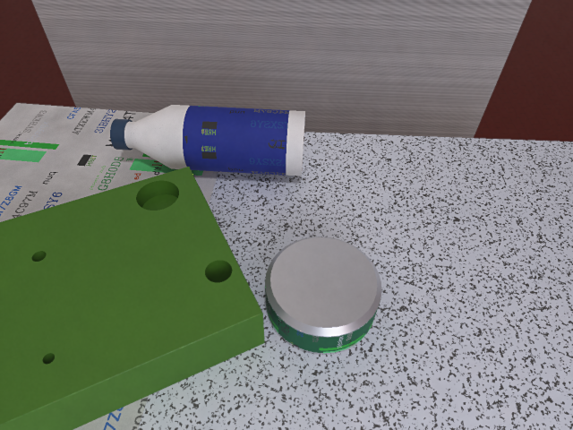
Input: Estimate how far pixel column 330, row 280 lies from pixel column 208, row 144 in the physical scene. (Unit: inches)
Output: 7 inches
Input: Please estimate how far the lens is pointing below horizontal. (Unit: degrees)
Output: 48°
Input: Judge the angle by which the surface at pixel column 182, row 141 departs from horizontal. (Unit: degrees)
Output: 57°
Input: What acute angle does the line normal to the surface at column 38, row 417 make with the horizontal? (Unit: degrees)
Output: 0°
